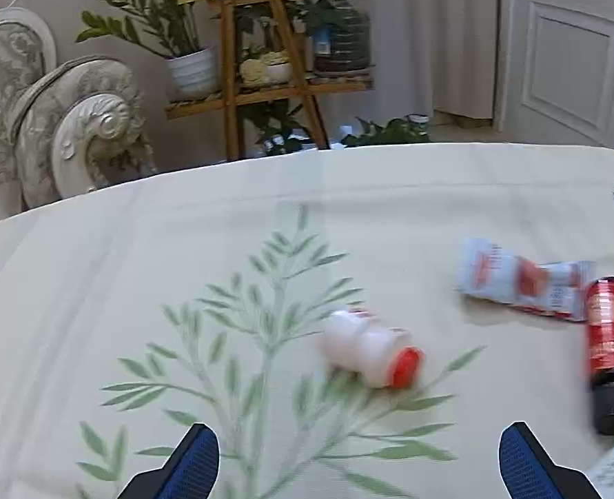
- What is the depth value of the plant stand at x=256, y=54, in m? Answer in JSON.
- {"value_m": 1.088}
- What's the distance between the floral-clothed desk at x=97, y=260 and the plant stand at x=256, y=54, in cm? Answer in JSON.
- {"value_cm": 97.4}
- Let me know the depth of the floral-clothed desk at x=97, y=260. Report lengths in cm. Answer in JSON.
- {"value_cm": 28.1}
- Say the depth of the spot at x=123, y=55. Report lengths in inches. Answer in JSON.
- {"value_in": 40.2}
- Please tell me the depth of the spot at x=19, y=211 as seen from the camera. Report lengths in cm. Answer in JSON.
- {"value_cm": 83.5}
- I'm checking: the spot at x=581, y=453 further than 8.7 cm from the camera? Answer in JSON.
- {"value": true}
